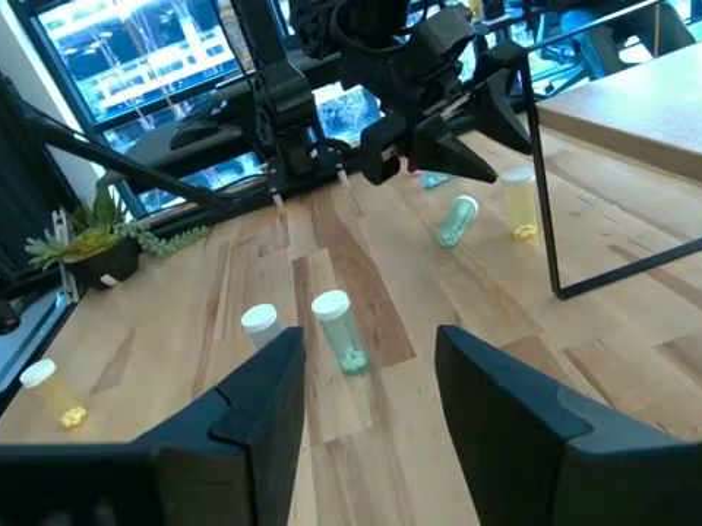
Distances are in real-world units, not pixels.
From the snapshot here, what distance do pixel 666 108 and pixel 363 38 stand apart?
12.65 inches

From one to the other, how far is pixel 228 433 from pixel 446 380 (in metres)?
0.051

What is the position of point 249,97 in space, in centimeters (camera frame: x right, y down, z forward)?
(-23.3, -38.0, 107.4)

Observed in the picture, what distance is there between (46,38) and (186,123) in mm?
2735

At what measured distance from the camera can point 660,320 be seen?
311 mm

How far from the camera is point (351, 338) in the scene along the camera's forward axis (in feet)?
1.125

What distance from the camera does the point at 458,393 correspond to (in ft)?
0.300

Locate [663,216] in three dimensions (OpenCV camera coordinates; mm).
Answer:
(261, -39, 404)

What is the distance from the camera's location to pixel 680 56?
0.936ft

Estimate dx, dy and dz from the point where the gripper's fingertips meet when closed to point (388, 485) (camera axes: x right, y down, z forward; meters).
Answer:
(0.014, 0.107, 0.158)

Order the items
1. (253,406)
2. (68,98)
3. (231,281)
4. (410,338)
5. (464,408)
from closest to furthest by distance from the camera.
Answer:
(253,406) → (464,408) → (410,338) → (231,281) → (68,98)

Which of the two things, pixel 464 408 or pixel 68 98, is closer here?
pixel 464 408

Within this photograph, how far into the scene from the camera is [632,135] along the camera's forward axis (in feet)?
0.708

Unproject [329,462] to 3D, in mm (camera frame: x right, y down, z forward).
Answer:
(-13, 124, 293)

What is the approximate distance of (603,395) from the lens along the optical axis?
0.911 ft

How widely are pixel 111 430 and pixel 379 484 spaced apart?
242 mm

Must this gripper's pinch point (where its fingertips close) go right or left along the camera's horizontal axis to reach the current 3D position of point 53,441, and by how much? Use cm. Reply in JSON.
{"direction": "left", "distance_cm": 26.0}

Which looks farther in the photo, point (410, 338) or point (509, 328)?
point (410, 338)

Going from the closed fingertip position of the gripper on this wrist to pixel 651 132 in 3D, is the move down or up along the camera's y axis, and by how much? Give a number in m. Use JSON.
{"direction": "up", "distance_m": 0.076}

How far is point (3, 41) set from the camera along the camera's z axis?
2.829 metres

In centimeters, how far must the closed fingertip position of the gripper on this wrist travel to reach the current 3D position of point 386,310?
30.4

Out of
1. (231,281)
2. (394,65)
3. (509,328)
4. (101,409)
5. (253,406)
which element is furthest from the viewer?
(231,281)

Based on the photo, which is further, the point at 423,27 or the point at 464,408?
the point at 423,27

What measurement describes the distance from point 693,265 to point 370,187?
40.3cm

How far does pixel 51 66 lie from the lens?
10.146ft

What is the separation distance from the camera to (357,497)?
0.267 m

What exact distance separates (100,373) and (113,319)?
0.366 ft
